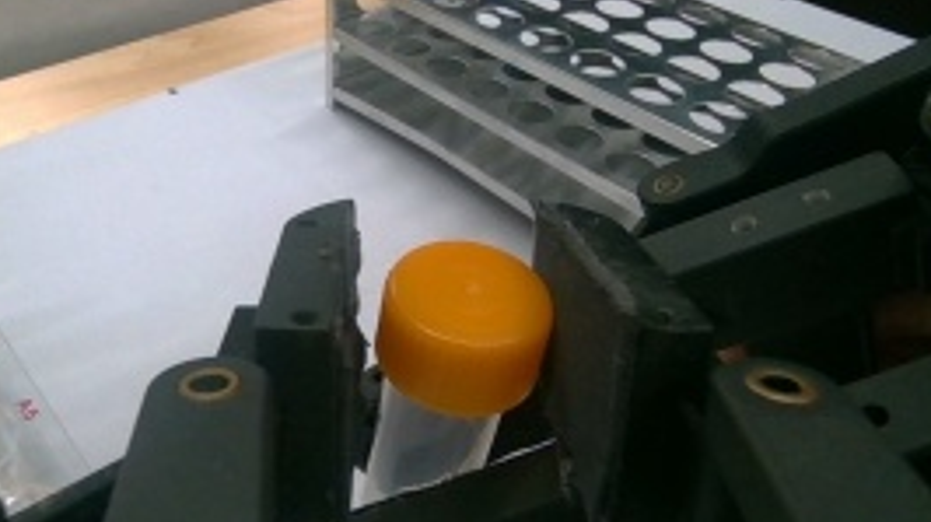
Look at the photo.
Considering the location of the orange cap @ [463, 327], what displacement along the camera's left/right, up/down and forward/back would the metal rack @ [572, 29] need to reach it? 65 mm to the left, 94 mm down, 192 mm back
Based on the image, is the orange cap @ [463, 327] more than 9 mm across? yes
